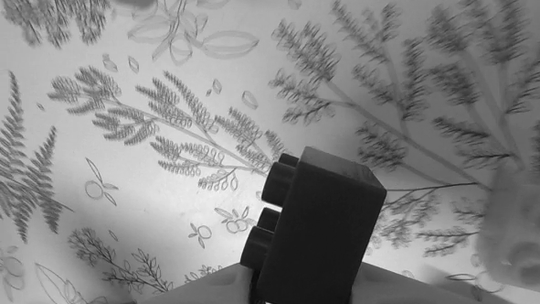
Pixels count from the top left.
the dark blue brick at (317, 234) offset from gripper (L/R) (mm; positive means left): -3
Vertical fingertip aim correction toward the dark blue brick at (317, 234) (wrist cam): up
